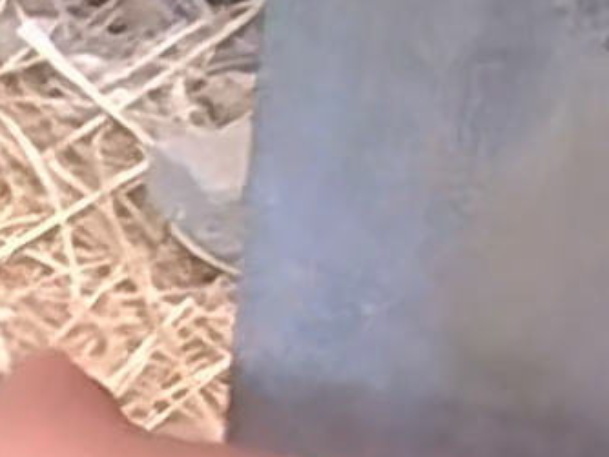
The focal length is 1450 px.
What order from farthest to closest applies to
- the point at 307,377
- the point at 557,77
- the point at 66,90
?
the point at 66,90, the point at 307,377, the point at 557,77

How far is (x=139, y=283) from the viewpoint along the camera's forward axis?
40.23 inches

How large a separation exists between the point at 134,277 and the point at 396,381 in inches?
20.60

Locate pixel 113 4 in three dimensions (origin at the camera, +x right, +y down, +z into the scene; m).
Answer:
(-0.170, -0.200, 1.300)

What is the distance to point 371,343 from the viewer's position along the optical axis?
0.523 meters

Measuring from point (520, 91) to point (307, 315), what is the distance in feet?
0.437

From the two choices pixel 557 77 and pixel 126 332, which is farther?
pixel 126 332

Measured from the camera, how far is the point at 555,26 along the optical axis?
16.58 inches

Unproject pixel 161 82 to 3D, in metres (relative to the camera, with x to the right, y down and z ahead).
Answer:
(-0.120, -0.122, 1.215)

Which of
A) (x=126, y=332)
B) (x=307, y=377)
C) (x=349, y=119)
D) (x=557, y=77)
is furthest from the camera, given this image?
(x=126, y=332)

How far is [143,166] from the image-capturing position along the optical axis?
3.636 ft

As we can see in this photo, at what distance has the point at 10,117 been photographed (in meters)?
1.123

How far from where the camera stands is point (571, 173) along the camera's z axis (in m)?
0.446

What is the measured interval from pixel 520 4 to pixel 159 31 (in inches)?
34.03

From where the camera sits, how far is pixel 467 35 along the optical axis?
43.7 centimetres

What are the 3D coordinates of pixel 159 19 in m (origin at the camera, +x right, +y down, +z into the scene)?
(-0.127, -0.183, 1.275)

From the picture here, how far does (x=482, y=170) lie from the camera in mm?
462

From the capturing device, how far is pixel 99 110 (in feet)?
3.876

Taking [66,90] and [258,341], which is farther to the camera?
[66,90]

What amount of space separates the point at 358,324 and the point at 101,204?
585 millimetres

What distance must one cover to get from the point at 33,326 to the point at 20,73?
0.299 metres

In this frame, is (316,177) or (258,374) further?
(258,374)

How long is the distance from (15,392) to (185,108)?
0.671 meters
